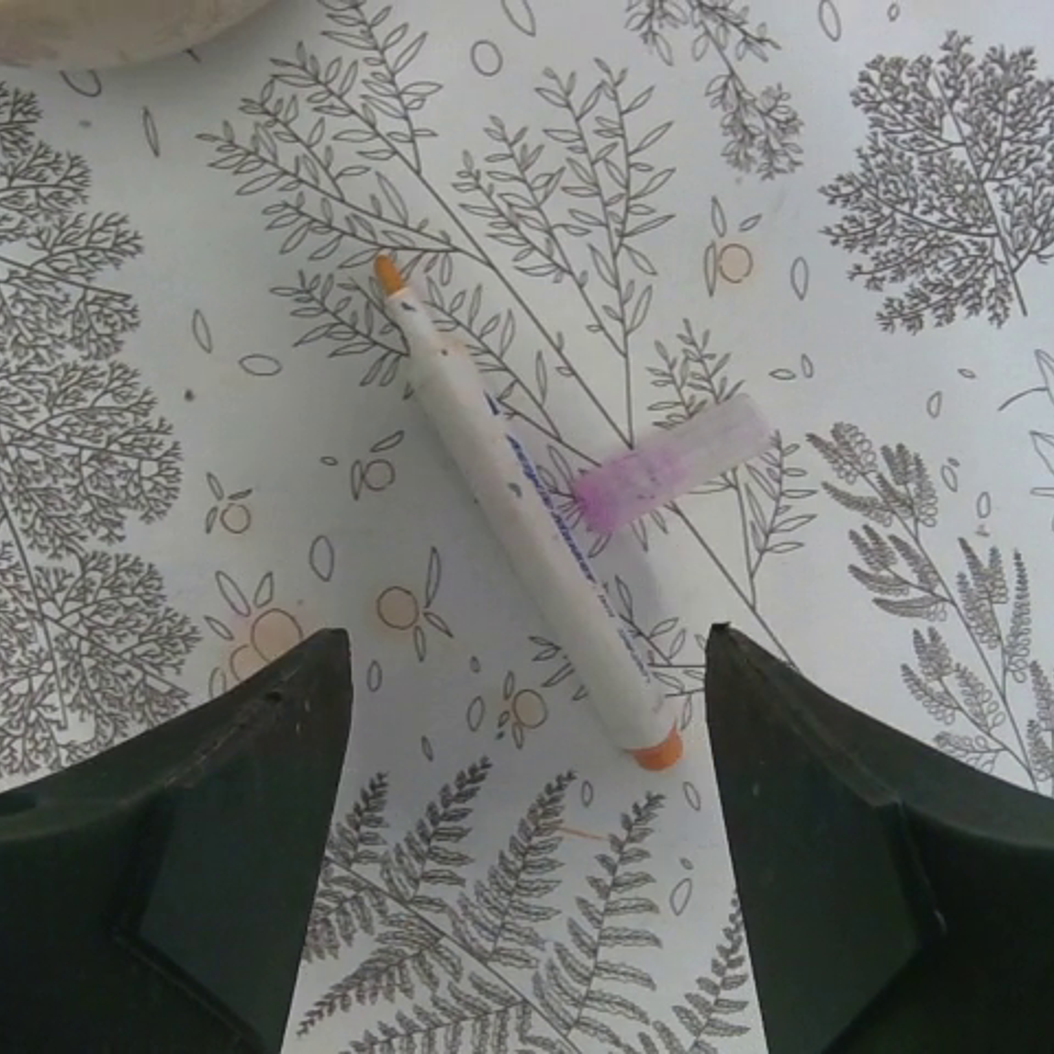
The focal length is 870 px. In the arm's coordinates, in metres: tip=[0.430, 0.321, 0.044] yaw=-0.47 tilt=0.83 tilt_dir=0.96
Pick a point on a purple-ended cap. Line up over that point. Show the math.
Purple-ended cap: pixel (679, 460)
Spot straight below the gripper: (512, 624)
Offset right in the image ≈ 0.032 m
Offset up in the image ≈ 0.033 m
Image right, in the arm's axes = (cos(yaw), sin(yaw)) = (cos(-0.47), sin(-0.47)) = (0.892, -0.453)
Image up, in the arm's axes = (-sin(yaw), cos(yaw)) = (0.453, 0.892)
Move = offset right × image right + offset up × image up = 0.032 × (0.892, -0.453) + 0.033 × (0.453, 0.892) = (0.043, 0.015) m
Goal = tip + move = (0.430, 0.321) + (0.043, 0.015) = (0.473, 0.336) m
Length of the move = √(0.043² + 0.015²) = 0.046 m
Lined up before the move (within 0.02 m)? 0.046 ≥ 0.02, so no
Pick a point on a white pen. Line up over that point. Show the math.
White pen: pixel (547, 561)
Spot straight below the gripper: (512, 624)
Offset right in the image ≈ 0.007 m
Offset up in the image ≈ 0.013 m
Image right, in the arm's axes = (cos(yaw), sin(yaw)) = (cos(-0.47), sin(-0.47)) = (0.892, -0.453)
Image up, in the arm's axes = (-sin(yaw), cos(yaw)) = (0.453, 0.892)
Move = offset right × image right + offset up × image up = 0.007 × (0.892, -0.453) + 0.013 × (0.453, 0.892) = (0.012, 0.008) m
Goal = tip + move = (0.430, 0.321) + (0.012, 0.008) = (0.442, 0.329) m
Length of the move = √(0.012² + 0.008²) = 0.014 m
Lined up before the move (within 0.02 m)? 0.014 < 0.02, so yes
